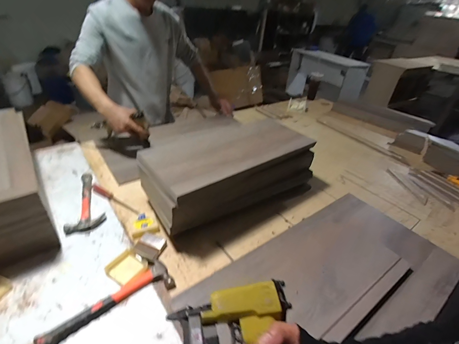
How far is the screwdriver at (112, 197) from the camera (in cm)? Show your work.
Edge pixels: (92, 185), (138, 214)
Real span parallel to the image plane ≈ 17.1 cm
Apparent span = √((138 − 92)² + (214 − 185)²) = 54 px
Focal length ≈ 250 px
Distance from the camera = focal length × real span ÷ apparent span = 250 × 17.1 ÷ 54 = 79.2 cm
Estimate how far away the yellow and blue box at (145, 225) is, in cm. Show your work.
Edge pixels: (132, 226), (159, 226)
Real span parallel to the image plane ≈ 7.4 cm
Apparent span = 159 − 132 = 27 px
Distance from the camera = focal length × real span ÷ apparent span = 250 × 7.4 ÷ 27 = 68.5 cm
